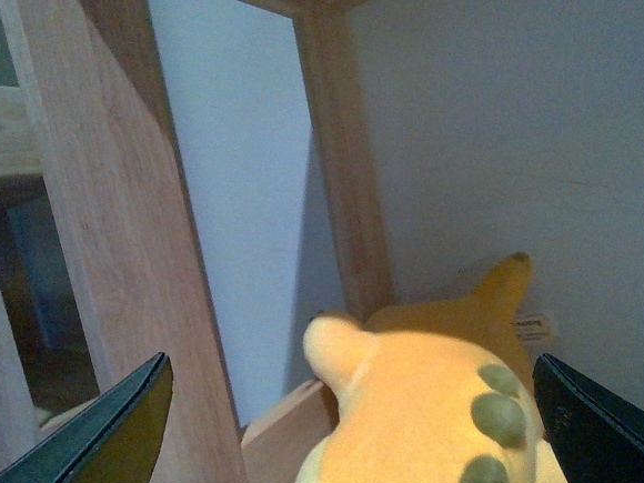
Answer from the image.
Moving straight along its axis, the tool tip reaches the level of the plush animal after 4 centimeters.
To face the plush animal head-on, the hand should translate 4 centimeters to the right and 8 centimeters down.
